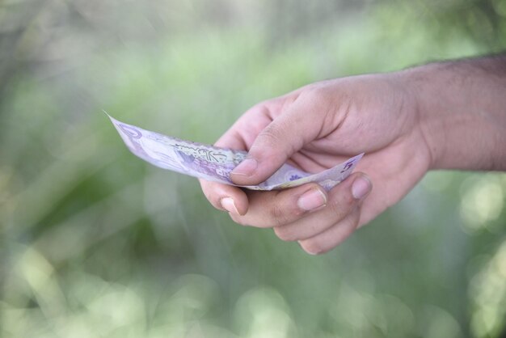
depth of the banknote near (218, 160) 56.3cm
how long is the thing, the banknote near (218, 160) 13.0cm
